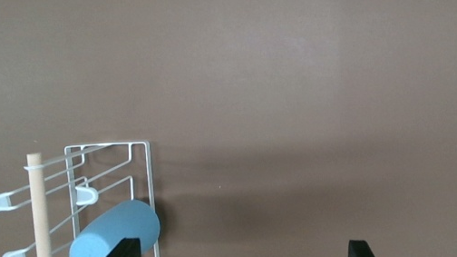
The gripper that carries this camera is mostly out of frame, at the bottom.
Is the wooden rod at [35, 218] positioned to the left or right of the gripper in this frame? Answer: Left
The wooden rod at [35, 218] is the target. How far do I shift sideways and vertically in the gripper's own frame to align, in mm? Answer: Left: 245 mm; down: 72 mm
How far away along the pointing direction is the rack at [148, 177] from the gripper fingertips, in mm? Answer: Approximately 380 mm
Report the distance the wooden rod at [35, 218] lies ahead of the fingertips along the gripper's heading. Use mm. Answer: Approximately 211 mm
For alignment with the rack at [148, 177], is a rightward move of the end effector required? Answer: No
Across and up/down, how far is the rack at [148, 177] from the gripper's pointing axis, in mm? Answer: Left: 179 mm; down: 72 mm
